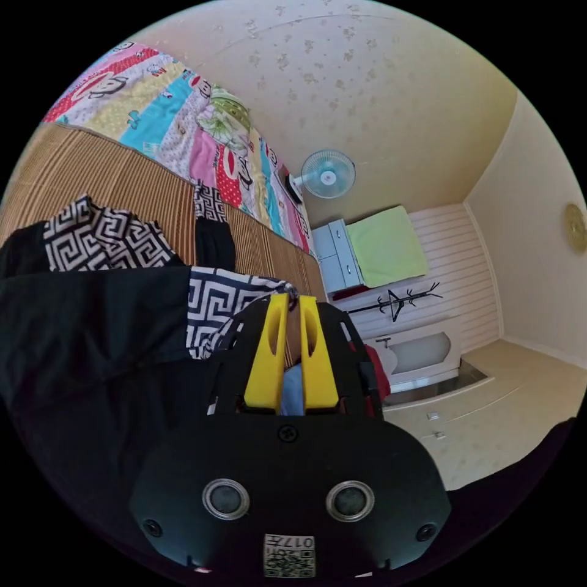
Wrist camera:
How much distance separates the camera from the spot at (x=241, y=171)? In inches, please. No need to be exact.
Roughly 23 inches from the viewpoint.
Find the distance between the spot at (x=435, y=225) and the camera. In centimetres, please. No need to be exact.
Close to 201 centimetres.
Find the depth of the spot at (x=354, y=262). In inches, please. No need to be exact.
Its depth is about 79 inches.
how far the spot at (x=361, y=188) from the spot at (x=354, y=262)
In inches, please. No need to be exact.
Around 35 inches, point to point.
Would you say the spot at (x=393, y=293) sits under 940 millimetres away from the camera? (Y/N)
N
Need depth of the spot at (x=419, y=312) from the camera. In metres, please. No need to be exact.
2.07 metres.
